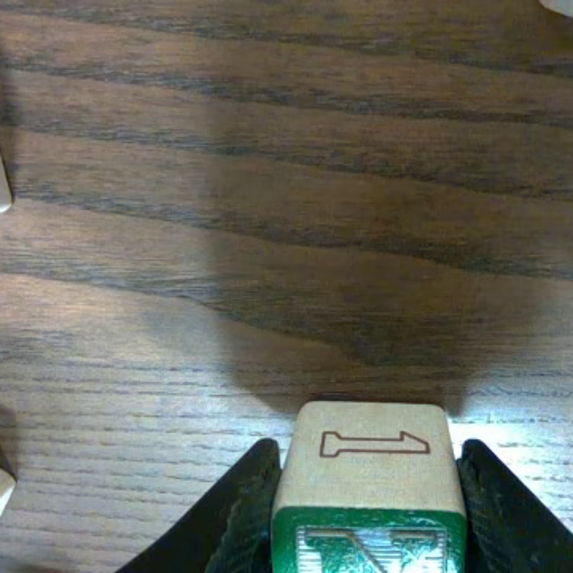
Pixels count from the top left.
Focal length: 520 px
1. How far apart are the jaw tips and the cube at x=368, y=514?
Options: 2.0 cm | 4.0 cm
2.0 cm
